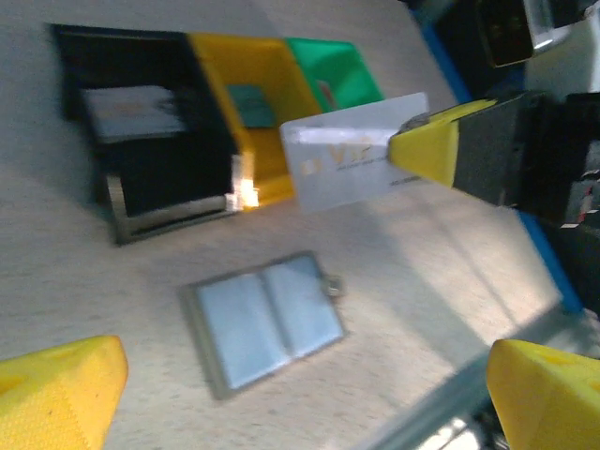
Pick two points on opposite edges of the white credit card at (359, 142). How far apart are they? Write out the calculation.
True size ~ 5.4 cm
Endpoints: (351, 107), (373, 197)
Size in pixels = sqrt((373 - 351)**2 + (197 - 107)**2) = 93 px
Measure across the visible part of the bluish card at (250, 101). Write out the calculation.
True size ~ 6.0 cm
Endpoints: (243, 84), (262, 126)
Size in pixels = sqrt((262 - 243)**2 + (126 - 84)**2) = 46 px
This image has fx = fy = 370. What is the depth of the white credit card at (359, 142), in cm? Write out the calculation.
Distance from the camera = focal length * true size / size in pixels = 370 * 5.4 / 93 = 21.5 cm
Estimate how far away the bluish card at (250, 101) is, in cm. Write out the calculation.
Distance from the camera = focal length * true size / size in pixels = 370 * 6.0 / 46 = 48.3 cm
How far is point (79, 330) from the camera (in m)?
0.29
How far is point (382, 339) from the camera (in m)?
0.43
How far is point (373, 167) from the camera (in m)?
0.22
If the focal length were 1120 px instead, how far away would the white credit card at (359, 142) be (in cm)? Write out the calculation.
Distance from the camera = focal length * true size / size in pixels = 1120 * 5.4 / 93 = 65.0 cm
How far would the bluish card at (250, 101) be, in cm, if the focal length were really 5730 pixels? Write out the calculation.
Distance from the camera = focal length * true size / size in pixels = 5730 * 6.0 / 46 = 747.4 cm
